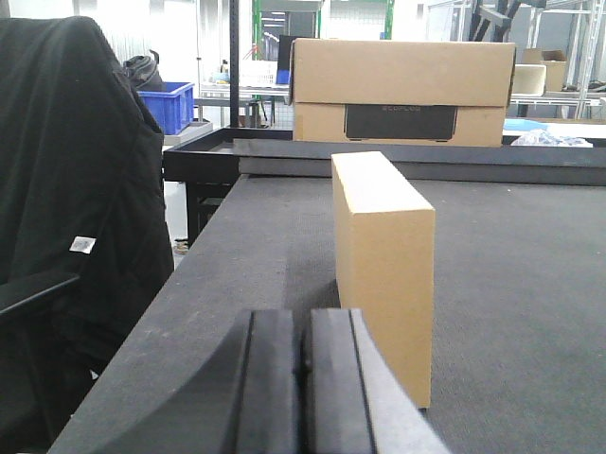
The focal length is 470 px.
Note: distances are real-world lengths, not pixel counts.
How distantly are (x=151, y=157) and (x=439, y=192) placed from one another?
597 millimetres

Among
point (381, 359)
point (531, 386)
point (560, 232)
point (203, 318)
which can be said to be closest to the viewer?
point (381, 359)

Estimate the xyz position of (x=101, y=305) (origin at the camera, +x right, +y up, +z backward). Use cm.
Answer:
(-35.9, -18.8, -89.3)

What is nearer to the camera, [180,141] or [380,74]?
[380,74]

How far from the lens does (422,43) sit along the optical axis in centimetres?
98.1

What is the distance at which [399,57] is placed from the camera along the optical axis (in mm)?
993

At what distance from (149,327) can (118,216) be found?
1.676ft

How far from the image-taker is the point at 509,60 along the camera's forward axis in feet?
3.263

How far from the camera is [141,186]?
0.946m

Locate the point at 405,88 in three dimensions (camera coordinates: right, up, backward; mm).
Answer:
(246, 256, -1012)

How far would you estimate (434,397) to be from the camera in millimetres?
355

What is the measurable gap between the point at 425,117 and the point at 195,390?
1.031 m

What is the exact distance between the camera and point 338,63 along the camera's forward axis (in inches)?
39.23

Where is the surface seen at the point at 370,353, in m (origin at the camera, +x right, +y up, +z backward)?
(0.016, -0.029, -0.092)

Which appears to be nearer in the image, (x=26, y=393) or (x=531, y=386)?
(x=531, y=386)

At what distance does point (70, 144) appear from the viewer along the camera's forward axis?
0.908m

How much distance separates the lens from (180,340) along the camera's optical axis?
1.413 feet

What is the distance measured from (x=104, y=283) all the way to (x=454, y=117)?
0.806 metres

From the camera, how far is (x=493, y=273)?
57.5cm

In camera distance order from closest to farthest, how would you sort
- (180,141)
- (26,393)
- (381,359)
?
(381,359) < (26,393) < (180,141)

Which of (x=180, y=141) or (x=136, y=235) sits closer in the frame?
(x=136, y=235)

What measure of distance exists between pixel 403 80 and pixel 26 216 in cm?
81.3
